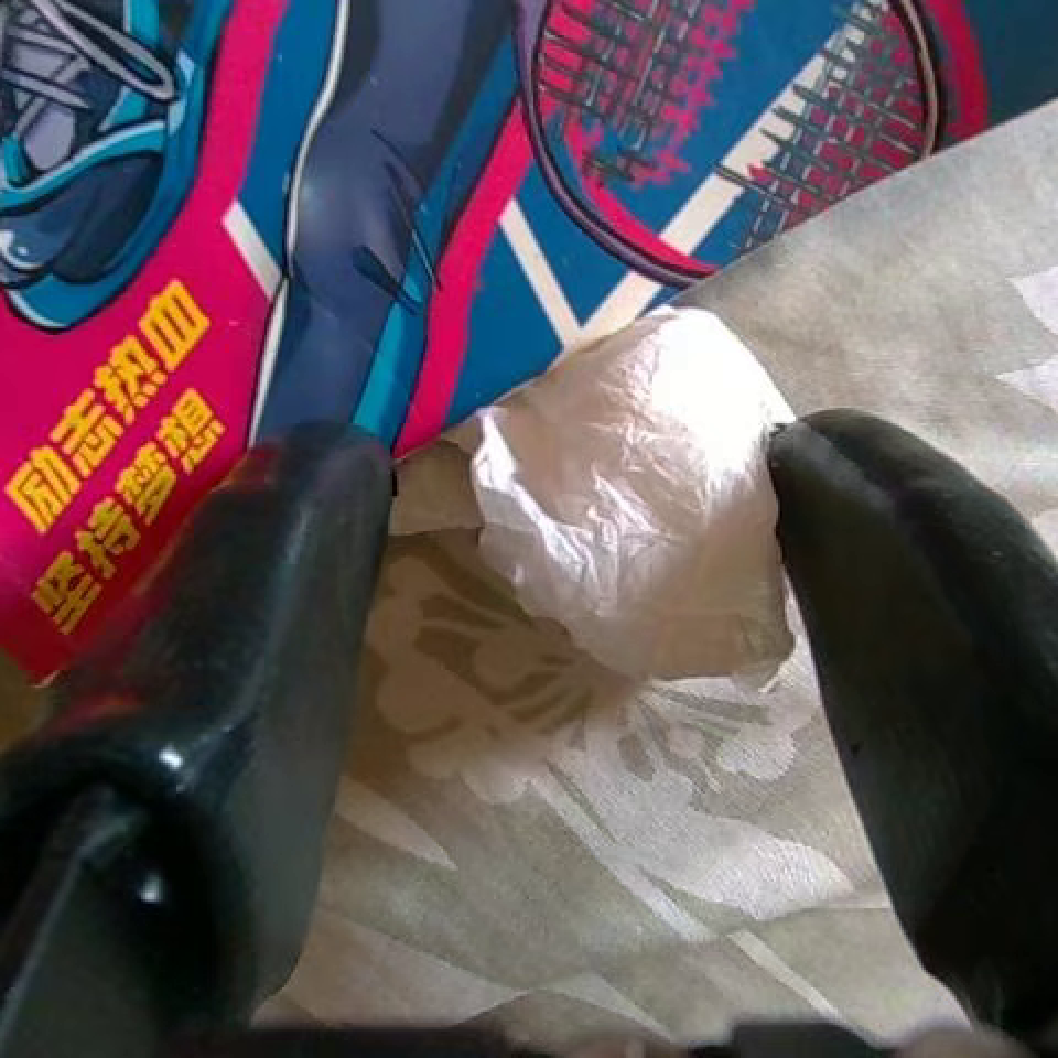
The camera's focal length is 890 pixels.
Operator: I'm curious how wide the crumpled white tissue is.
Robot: 3.3 cm
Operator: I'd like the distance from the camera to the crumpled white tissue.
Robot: 9.6 cm
